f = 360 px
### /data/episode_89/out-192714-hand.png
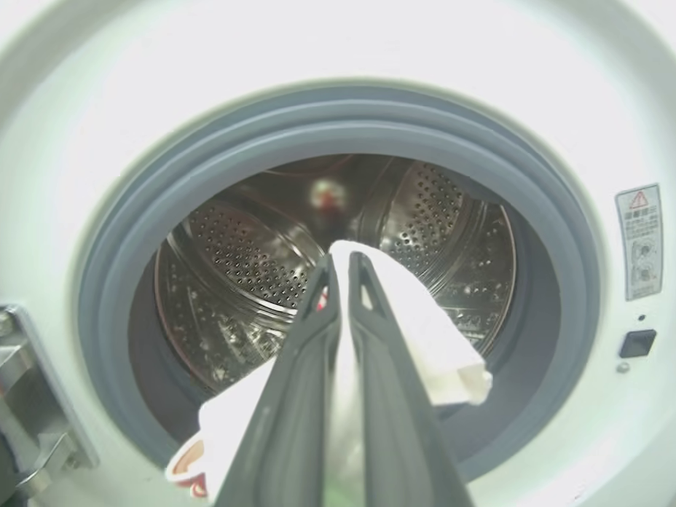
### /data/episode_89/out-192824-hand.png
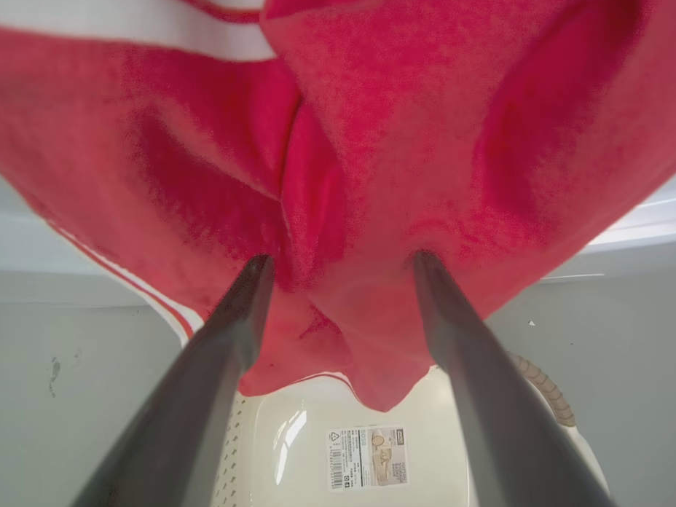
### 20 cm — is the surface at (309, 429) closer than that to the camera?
No

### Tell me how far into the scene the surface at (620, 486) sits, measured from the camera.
40.2 cm

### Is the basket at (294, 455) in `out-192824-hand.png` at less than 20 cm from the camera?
No

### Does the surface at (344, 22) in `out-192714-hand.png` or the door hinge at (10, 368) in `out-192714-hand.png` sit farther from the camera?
The door hinge at (10, 368) in `out-192714-hand.png`

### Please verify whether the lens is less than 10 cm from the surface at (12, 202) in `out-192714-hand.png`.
No

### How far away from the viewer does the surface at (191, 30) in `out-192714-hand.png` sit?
15.6 cm

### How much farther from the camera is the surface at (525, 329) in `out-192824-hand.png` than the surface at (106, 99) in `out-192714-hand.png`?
27.4 cm

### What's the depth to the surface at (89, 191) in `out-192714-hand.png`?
18.9 cm

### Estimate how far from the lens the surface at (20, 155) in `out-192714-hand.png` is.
17.8 cm

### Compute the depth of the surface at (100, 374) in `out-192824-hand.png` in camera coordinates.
39.2 cm

